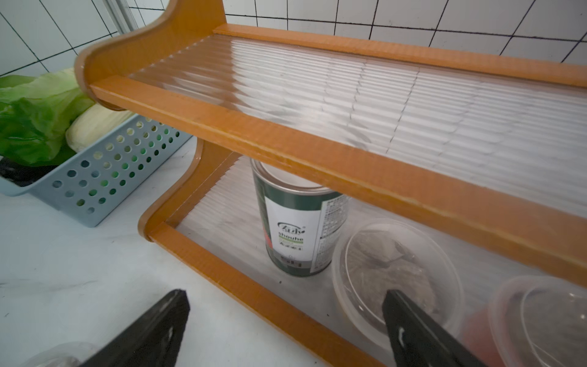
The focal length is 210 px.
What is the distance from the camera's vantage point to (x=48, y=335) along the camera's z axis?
0.620 ft

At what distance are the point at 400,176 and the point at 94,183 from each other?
0.321 m

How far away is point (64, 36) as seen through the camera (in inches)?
15.93

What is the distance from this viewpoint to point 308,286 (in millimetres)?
205

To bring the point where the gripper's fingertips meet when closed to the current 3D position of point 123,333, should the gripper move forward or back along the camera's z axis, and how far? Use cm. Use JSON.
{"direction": "back", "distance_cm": 2.7}

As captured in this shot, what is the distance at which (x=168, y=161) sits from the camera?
1.083ft

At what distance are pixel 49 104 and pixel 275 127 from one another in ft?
1.113

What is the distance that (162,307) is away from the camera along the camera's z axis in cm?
8.0

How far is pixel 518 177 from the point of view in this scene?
0.087 m

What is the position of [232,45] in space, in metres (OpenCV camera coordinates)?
(-0.050, -0.122, 0.195)

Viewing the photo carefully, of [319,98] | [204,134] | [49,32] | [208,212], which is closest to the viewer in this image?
[204,134]

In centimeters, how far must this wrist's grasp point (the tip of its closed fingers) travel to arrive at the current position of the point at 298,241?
5.2

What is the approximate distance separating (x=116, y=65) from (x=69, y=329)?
0.226 metres

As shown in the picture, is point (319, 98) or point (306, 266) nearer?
point (319, 98)

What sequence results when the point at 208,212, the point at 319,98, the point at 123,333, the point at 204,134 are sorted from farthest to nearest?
the point at 208,212, the point at 319,98, the point at 204,134, the point at 123,333

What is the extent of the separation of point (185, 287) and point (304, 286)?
0.401 feet

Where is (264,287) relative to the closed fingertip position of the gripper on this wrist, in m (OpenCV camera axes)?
(-0.021, 0.046, 0.111)

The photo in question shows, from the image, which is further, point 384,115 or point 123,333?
point 384,115

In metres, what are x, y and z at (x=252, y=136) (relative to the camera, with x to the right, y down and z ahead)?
(-0.015, -0.020, 0.093)

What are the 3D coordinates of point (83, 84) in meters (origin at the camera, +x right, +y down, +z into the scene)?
(-0.131, -0.060, 0.133)

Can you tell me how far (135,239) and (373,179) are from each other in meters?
0.281

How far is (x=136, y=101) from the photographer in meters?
0.117

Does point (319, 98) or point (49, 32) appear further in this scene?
point (49, 32)

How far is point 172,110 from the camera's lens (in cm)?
10.9

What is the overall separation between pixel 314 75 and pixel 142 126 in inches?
9.95

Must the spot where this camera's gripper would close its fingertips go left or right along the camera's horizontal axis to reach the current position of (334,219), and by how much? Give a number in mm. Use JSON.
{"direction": "right", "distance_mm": 31}

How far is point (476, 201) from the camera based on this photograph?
69mm
